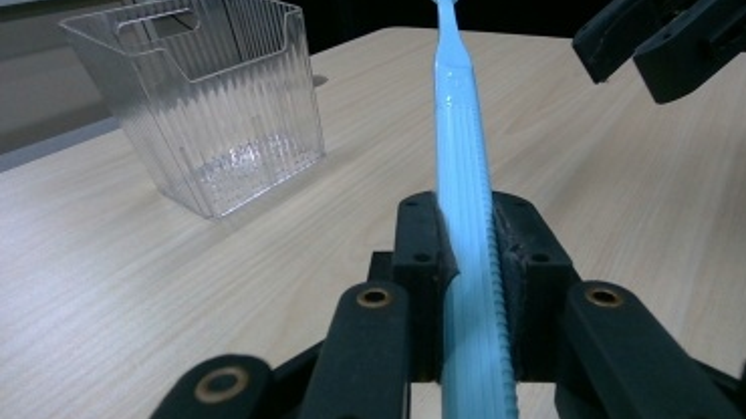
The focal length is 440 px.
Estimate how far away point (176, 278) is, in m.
0.22
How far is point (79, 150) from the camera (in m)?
0.38
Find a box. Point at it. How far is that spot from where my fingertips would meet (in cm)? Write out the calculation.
Where the fingertips would meet: pixel (467, 222), depth ≈ 11.2 cm
Box: pixel (208, 97), depth ≈ 23.8 cm
Ahead = object depth - fingertip depth = 23.8 - 11.2 = 12.6 cm
Right of the fingertips ≈ -13.0 cm
Down from the fingertips ≈ -6.1 cm
Straight-line distance = √(ahead² + right² + down²) = √(12.6² + (-13.0)² + (-6.1)²) = 19.1 cm
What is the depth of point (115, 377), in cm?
17.2
